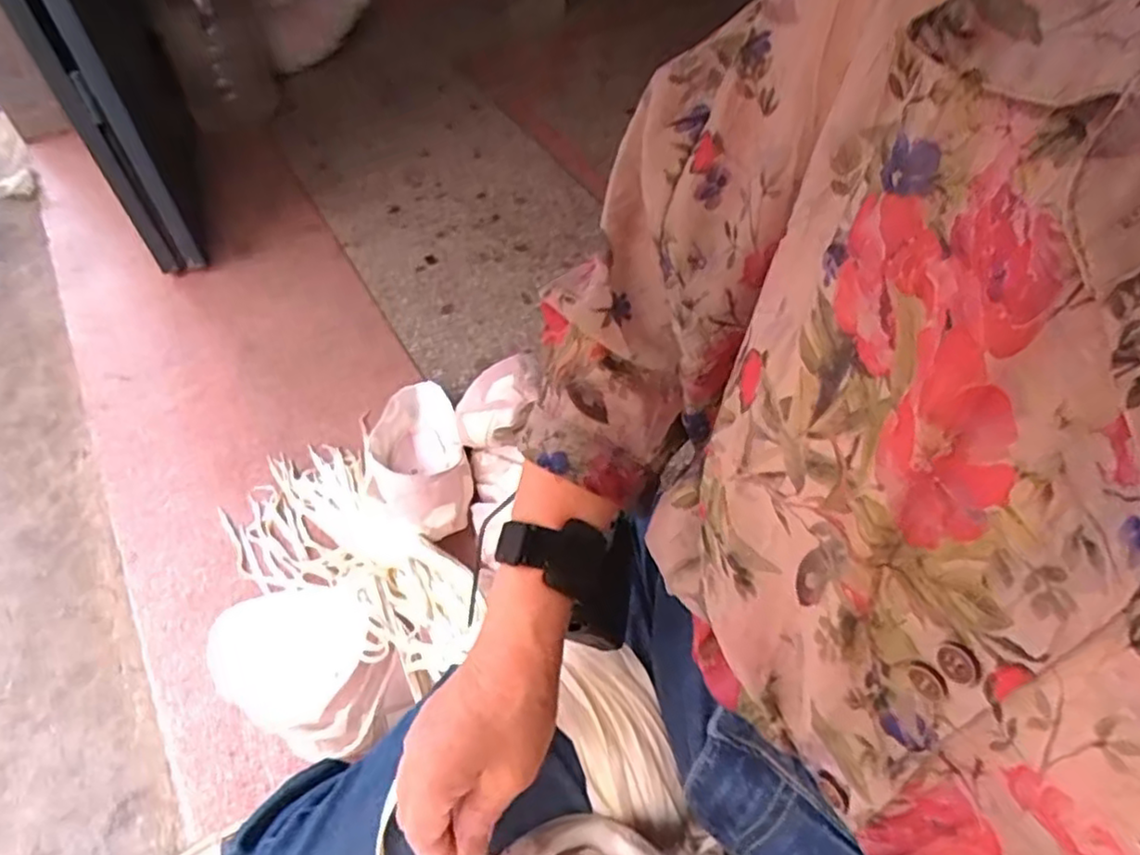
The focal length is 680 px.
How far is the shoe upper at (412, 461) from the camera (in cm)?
101.2
